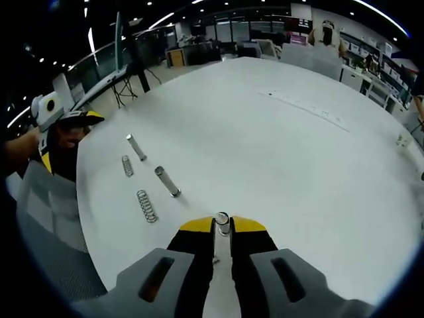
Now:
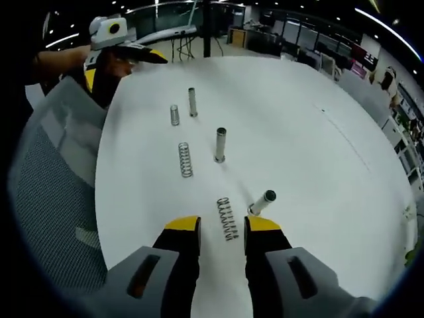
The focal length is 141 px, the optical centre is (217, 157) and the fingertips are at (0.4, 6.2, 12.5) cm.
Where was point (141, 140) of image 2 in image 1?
[108, 200]
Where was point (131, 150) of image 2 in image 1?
[104, 212]
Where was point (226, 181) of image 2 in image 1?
[188, 212]
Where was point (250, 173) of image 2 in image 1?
[210, 195]
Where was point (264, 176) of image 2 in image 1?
[227, 192]
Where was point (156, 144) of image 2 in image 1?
[120, 200]
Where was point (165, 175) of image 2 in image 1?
[135, 226]
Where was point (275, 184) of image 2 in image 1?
[239, 196]
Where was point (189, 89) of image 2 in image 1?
[128, 139]
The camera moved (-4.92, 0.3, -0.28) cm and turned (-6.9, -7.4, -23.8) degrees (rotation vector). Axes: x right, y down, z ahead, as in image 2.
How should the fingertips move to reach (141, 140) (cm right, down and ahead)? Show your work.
Match in image 1: (108, 200)
Lens distortion: too large to triangulate
Depth by eye: about 22.2 cm
Right of the camera: about -13.5 cm
Down from the camera: about -3.0 cm
Offset = (right, down, depth) - fingertips = (-13.5, -3.0, 22.2) - (0.4, 6.2, 12.5) = (-13.9, -9.2, 9.7) cm
Would the fingertips close on that exact spot? no
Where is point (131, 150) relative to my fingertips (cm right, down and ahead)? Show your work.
Match in image 1: (104, 212)
Lens distortion: too large to triangulate
Depth by eye: about 20.8 cm
Right of the camera: about -14.7 cm
Down from the camera: about -1.1 cm
Offset = (right, down, depth) - fingertips = (-14.7, -1.1, 20.8) - (0.4, 6.2, 12.5) = (-15.1, -7.3, 8.3) cm
Would the fingertips close on that exact spot? no
